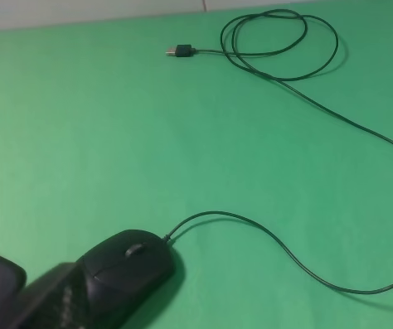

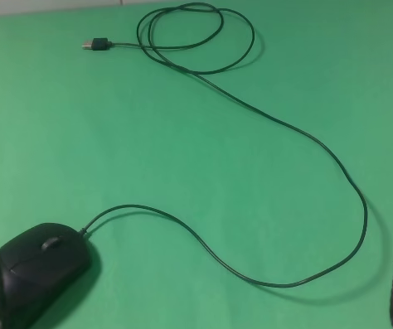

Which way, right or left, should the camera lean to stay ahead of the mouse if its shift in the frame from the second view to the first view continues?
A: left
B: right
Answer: B
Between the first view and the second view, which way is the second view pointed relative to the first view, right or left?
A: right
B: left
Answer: A
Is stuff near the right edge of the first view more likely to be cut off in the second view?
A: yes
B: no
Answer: B
